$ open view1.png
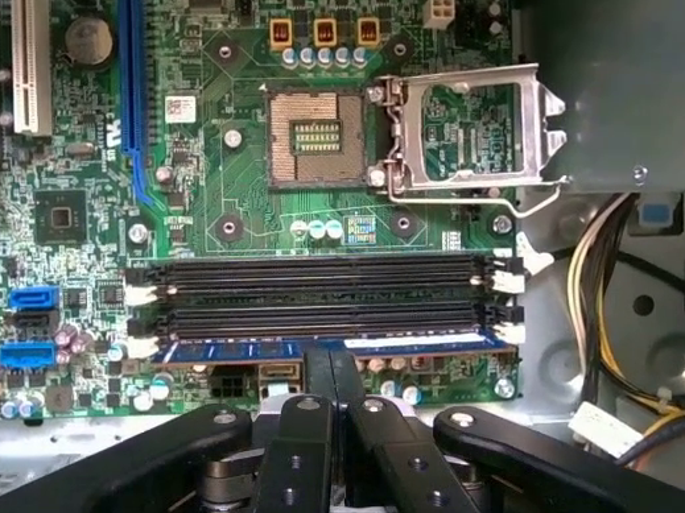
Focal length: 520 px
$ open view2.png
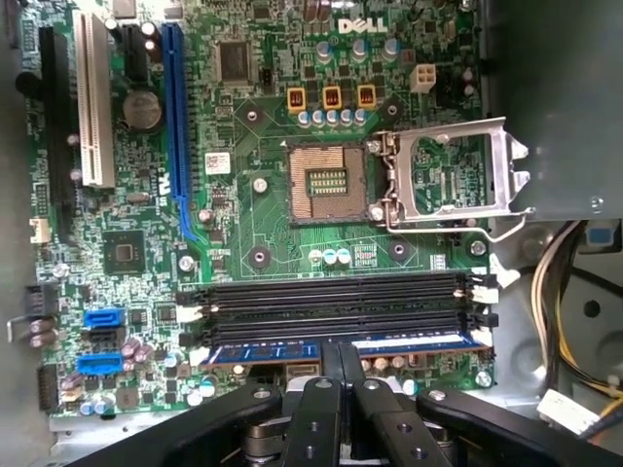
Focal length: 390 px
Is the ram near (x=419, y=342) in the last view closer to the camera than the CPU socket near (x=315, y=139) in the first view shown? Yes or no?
Yes
